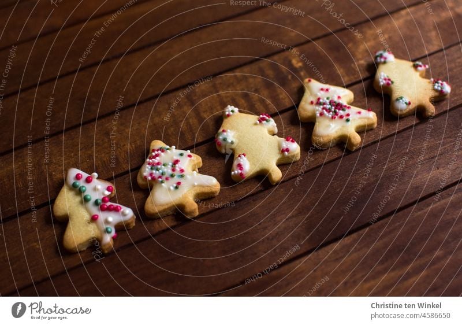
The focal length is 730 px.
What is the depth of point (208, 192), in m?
0.451
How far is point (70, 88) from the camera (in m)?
0.506
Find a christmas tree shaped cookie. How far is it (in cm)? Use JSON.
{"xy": [90, 212], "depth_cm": 44.1}
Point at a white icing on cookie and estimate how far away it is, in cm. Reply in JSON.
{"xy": [172, 174], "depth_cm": 45.3}
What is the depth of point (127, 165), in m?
0.470
